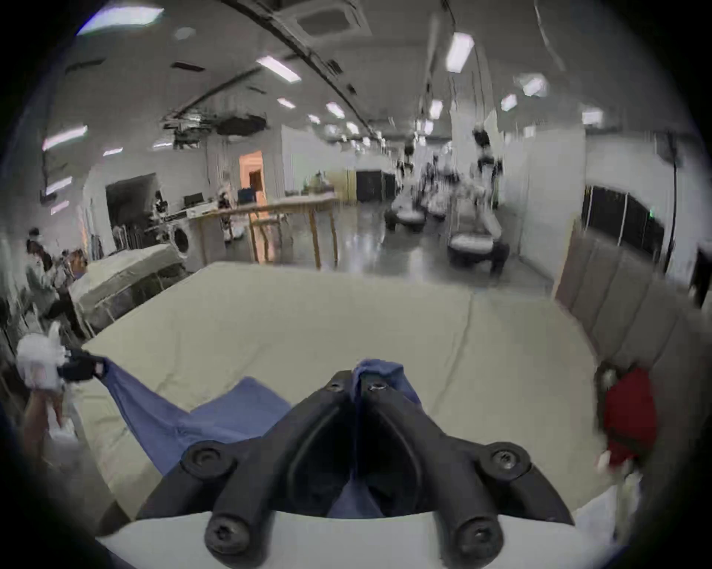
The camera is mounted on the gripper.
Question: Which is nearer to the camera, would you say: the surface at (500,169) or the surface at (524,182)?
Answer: surface at (500,169)

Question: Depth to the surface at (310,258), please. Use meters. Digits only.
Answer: 2.61

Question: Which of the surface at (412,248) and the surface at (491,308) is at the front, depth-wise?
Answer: surface at (491,308)

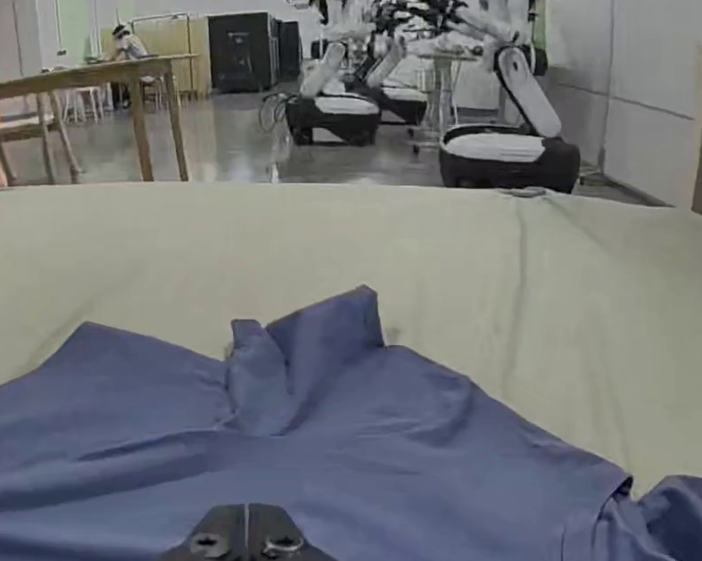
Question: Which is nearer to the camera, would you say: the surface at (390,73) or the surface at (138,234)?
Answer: surface at (138,234)

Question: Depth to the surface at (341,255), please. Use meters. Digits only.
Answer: 0.69

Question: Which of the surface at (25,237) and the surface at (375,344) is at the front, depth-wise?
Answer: surface at (375,344)

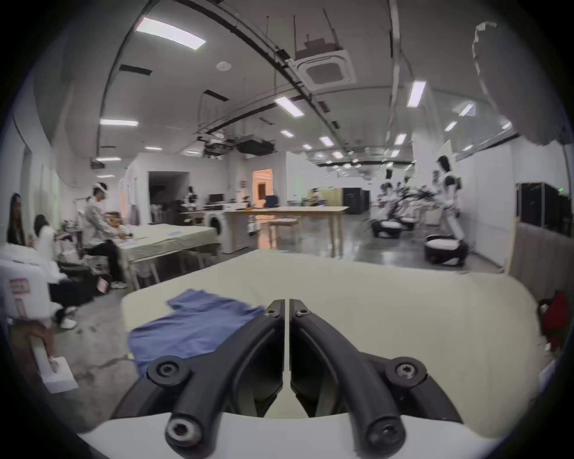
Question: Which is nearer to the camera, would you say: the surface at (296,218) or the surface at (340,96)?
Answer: surface at (296,218)

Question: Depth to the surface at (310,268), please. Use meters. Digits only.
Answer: 1.00

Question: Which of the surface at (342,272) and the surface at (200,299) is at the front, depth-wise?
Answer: surface at (200,299)

